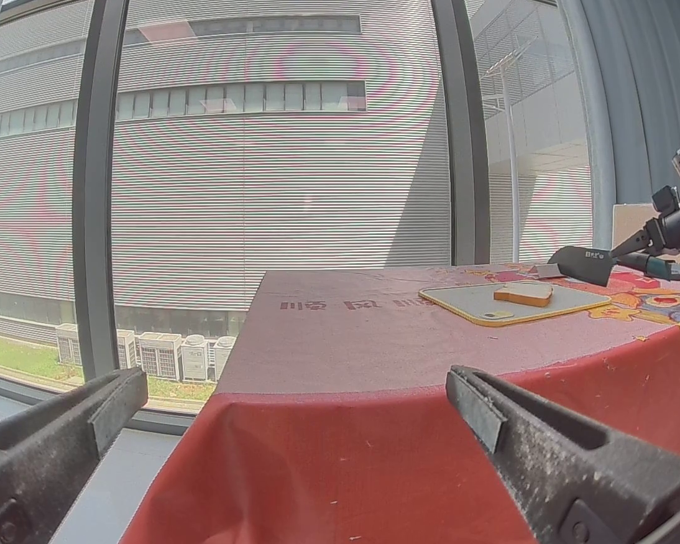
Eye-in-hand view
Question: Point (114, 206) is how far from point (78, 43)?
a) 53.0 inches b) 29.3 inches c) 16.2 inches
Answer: b)

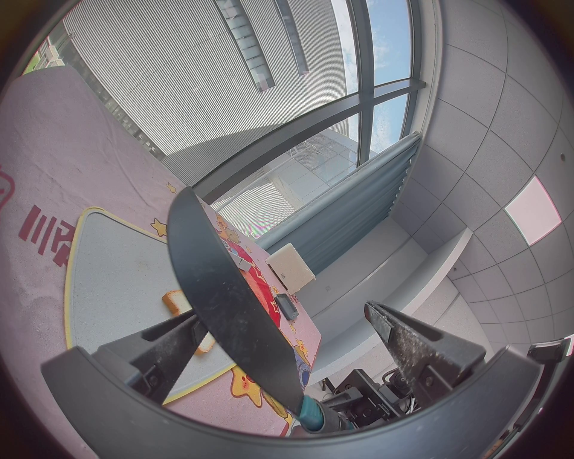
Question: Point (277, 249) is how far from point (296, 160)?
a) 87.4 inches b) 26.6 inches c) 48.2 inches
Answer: b)

